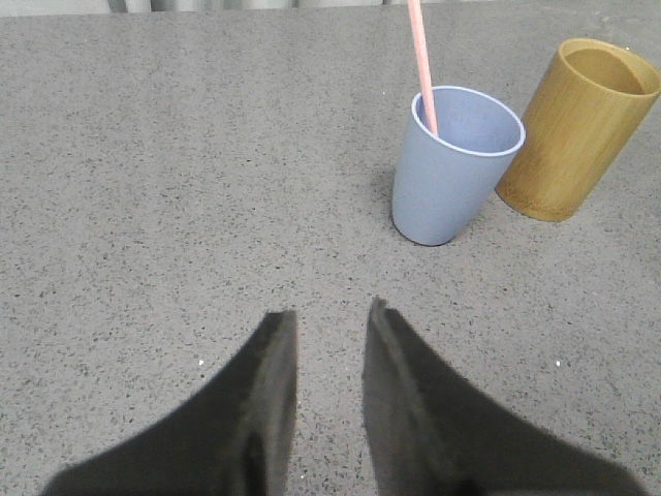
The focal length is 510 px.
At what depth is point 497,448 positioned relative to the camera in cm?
6.5

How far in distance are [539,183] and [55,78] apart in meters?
0.445

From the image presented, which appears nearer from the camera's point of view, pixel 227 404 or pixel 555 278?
pixel 227 404

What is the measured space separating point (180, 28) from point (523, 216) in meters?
0.419

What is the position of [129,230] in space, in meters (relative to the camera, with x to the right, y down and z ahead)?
(-0.146, 0.004, 0.367)

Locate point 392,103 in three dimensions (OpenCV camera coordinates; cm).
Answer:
(6.5, -12.8, 53.8)

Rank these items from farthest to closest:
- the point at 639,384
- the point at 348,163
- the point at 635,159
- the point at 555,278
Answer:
the point at 635,159, the point at 348,163, the point at 555,278, the point at 639,384

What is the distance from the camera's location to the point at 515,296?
38.2 cm

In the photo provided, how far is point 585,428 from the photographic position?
31.8 cm

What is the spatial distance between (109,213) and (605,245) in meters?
0.403

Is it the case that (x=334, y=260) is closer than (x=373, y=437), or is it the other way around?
(x=373, y=437)

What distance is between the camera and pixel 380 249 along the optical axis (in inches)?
15.46

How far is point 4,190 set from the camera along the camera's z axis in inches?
14.77

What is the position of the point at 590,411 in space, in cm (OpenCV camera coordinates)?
(16.6, 11.9, 32.7)

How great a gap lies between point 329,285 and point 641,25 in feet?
2.465

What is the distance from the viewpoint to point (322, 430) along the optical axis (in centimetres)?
29.1

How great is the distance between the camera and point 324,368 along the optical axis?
317mm

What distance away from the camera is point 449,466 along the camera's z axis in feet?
0.206

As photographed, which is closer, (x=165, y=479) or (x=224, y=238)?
(x=165, y=479)

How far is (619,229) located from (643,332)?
10.8cm

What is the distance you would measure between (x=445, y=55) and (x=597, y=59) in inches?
9.64

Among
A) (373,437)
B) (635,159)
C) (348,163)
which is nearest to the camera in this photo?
(373,437)

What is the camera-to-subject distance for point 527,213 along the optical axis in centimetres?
44.4
